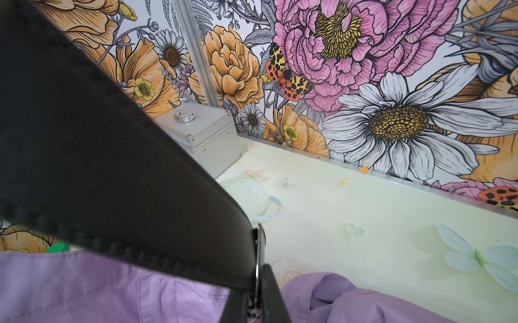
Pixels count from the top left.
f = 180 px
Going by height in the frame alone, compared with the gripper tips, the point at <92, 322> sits lower.
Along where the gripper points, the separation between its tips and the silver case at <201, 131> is 41.7 centimetres.
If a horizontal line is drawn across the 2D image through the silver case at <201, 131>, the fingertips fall below it.
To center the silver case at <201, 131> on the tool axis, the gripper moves 14.6 centimetres to the left and 4.7 centimetres down.
